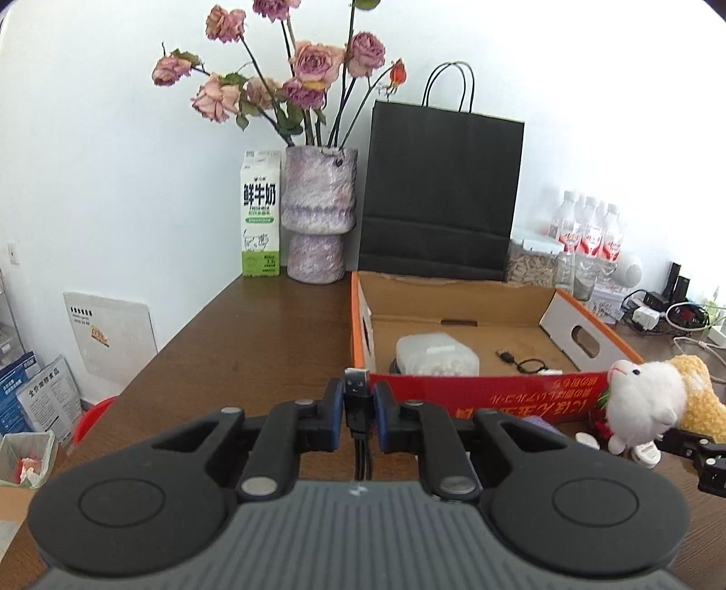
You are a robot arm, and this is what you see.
<question>If I poke the red cardboard box located at <525, 320> on its right side, will it slide toward the centre of the photo?</question>
<answer>yes</answer>
<question>Where should a highlight box go to cover the red cardboard box located at <525, 320>, left or right?</question>
<answer>right</answer>
